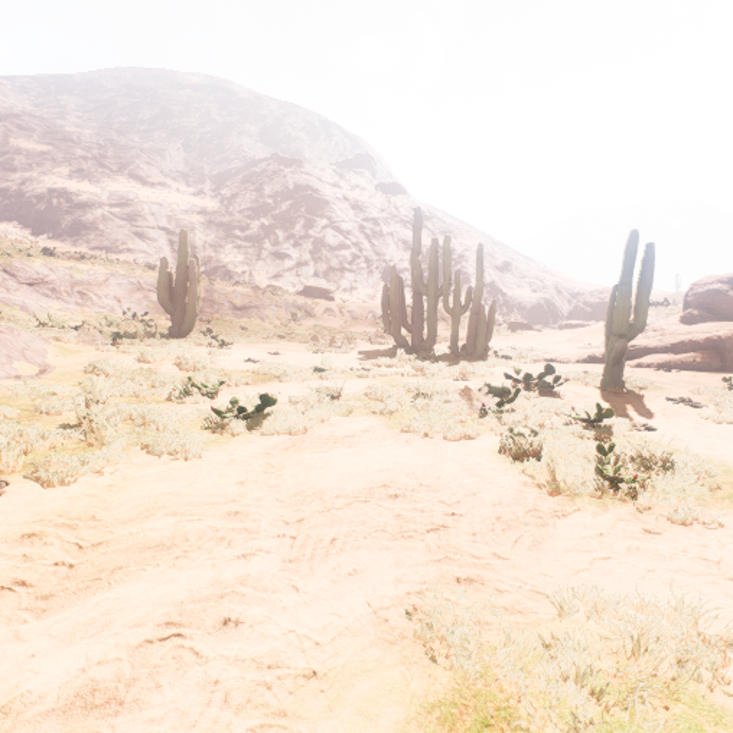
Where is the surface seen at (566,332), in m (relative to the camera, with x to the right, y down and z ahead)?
(11.42, -1.92, 25.58)

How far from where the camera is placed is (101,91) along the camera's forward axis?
78692 millimetres

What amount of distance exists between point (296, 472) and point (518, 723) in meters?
3.37

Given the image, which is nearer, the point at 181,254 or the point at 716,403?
the point at 716,403

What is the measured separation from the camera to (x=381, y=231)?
2115 inches

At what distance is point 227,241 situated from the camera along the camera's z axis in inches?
1980

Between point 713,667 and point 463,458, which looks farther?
point 463,458

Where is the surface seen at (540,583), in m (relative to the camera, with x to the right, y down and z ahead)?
(1.12, 1.39, 2.87)

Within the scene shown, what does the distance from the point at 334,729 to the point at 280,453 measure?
12.3ft

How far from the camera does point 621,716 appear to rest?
1.85 metres

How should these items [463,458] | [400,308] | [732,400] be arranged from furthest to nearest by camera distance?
[400,308] > [732,400] > [463,458]

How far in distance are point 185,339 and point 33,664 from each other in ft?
52.7

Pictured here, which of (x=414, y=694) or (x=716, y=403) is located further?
(x=716, y=403)

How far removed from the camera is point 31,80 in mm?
76718

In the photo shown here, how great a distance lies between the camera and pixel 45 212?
47544 mm

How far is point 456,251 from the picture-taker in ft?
165

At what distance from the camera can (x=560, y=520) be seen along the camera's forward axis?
3784 millimetres

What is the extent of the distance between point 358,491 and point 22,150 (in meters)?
71.2

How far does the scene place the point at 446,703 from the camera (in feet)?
6.44

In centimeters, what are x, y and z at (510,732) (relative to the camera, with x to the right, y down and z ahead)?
(60, 151, 185)

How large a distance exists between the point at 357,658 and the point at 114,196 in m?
60.7

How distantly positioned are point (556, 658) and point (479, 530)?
1445mm

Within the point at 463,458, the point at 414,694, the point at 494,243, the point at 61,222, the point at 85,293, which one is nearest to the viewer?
the point at 414,694
